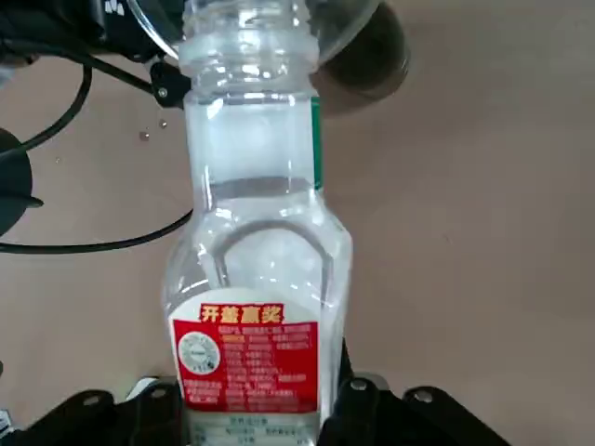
The spot at <531, 253> and the spot at <22, 195> differ in depth, and the closer of them is the spot at <22, 195>.
The spot at <4, 321> and the spot at <495, 166> differ in depth, and the closer of them is the spot at <495, 166>.
Measured from the camera, the spot at <548, 152> is 16.8 inches away.
The image puts the spot at <523, 326> at a depth of 19.2 inches.
The spot at <399, 72> has a depth from the camera of 17.3 inches.
The distance of the spot at <531, 253> from the spot at <399, 72> is about 11.3 inches.
As the crow flies, the spot at <4, 321> to the spot at <548, 152> is 47.5 inches.
